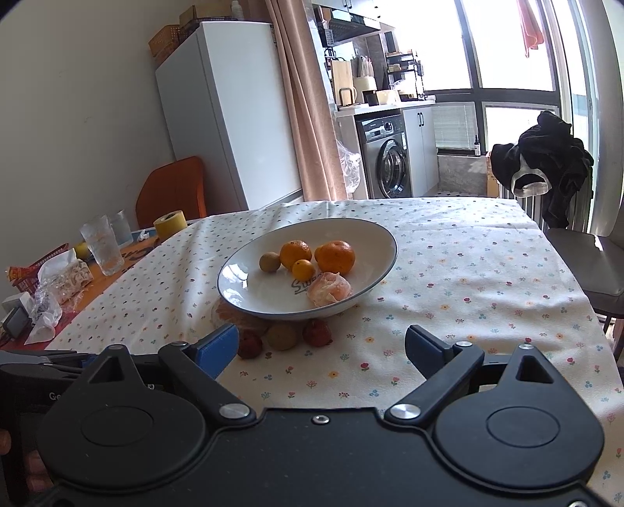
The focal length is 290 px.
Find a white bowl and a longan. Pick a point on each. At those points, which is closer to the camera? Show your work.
White bowl: pixel (374, 237), depth ≈ 34.9 cm
Longan: pixel (281, 336), depth ≈ 25.0 cm
Comparison: 25.0 < 34.9
Closer to the camera: longan
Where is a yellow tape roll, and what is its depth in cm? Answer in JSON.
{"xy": [169, 223], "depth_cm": 61.7}
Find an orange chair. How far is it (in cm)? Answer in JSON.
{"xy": [171, 191], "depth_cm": 119.3}
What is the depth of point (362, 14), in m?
1.639
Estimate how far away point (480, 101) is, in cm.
209.5
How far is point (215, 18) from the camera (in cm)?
89.6
